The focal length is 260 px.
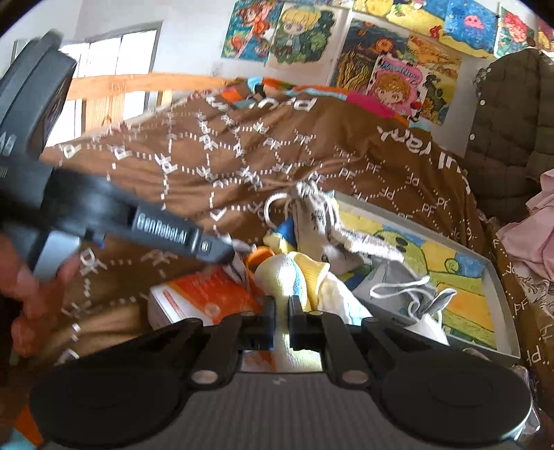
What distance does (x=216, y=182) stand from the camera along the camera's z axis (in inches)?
14.45

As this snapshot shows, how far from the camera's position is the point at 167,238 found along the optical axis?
0.110 meters

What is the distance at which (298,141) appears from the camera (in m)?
0.541

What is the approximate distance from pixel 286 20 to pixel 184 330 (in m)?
1.285

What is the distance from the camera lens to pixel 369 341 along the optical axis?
0.077 metres

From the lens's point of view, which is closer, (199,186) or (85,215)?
(85,215)

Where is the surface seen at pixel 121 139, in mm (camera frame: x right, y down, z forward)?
(-287, -181, 371)

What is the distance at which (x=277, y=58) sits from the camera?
95.1 centimetres

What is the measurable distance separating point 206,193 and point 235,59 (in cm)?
103.9

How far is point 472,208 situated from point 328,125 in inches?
16.11

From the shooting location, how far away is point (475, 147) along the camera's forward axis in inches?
24.91

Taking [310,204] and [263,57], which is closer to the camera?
[310,204]

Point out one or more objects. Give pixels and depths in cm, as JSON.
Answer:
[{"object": "yellow-white towel", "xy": [308, 276], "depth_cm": 16.8}, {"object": "tray", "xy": [499, 287], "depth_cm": 30.9}]

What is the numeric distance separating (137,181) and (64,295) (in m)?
0.166

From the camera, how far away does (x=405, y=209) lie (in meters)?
0.492

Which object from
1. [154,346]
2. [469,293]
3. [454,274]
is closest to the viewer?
[154,346]

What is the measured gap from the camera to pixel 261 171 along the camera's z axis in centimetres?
46.9

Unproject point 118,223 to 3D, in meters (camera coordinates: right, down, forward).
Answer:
(-0.064, -0.007, 0.086)
